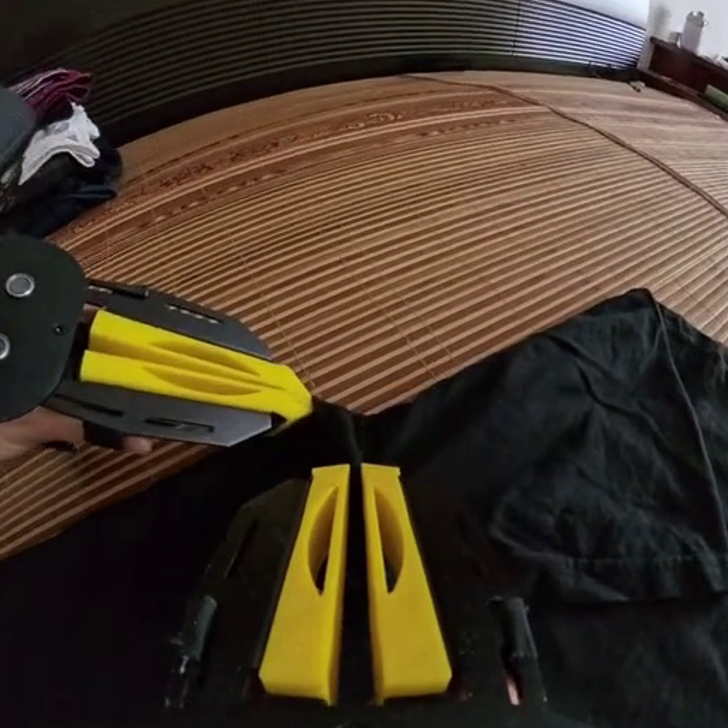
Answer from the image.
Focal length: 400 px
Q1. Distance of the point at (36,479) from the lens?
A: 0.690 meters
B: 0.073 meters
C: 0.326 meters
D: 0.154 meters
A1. C

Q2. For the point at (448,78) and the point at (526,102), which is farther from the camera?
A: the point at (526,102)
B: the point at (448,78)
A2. B

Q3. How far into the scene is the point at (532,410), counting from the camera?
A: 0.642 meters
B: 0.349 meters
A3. B

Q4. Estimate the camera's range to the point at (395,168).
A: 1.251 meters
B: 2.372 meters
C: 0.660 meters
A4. C

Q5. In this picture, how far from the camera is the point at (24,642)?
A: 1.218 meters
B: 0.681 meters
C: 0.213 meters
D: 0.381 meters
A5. C

